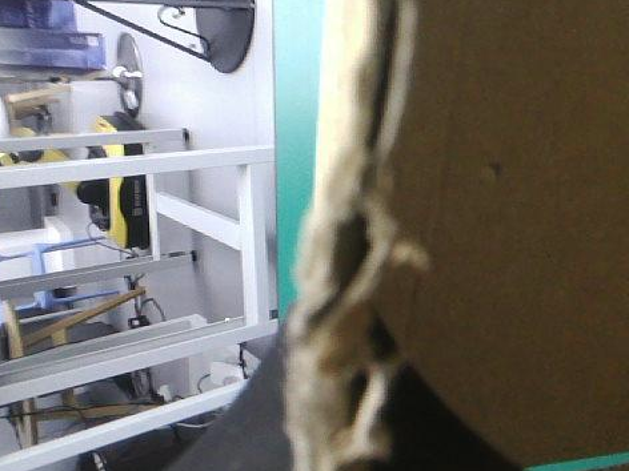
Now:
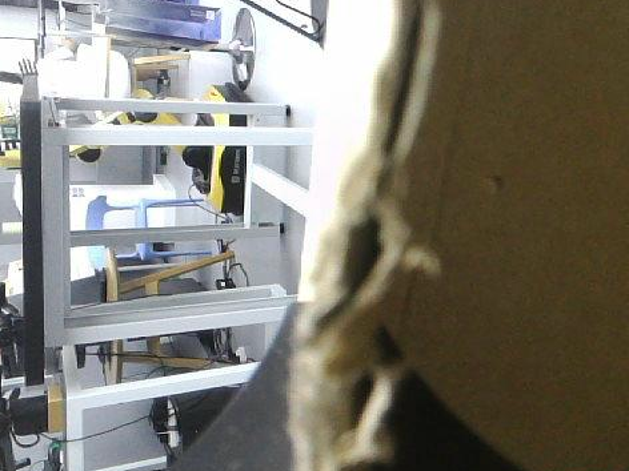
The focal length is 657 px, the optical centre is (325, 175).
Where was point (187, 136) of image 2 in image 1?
[79, 171]
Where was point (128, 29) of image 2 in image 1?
[3, 63]
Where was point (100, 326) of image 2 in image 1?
[10, 385]
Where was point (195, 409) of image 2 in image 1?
[126, 457]
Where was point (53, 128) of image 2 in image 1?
out of view
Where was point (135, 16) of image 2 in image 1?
[9, 48]
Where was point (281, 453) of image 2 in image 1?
on the gripper
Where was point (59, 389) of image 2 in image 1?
out of view
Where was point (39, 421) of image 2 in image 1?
out of view
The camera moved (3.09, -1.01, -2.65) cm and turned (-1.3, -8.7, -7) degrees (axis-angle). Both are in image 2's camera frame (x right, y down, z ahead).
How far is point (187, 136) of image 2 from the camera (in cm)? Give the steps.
In image 1: (79, 171)
Lens distortion: small
Without the rotation = (79, 171) rotated by (1.3, 8.7, 7) degrees = (190, 134)
Disparity in x = 190 - 187 = 3 px, too small to triangulate
Depth by eye ≈ 193.2 cm
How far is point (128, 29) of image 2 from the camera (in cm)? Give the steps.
In image 1: (3, 63)
Lens distortion: small
Without the rotation = (3, 63) rotated by (1.3, 8.7, 7) degrees = (133, 24)
Disparity in x = 133 - 128 = 5 px, too small to triangulate
Depth by eye ≈ 216.9 cm
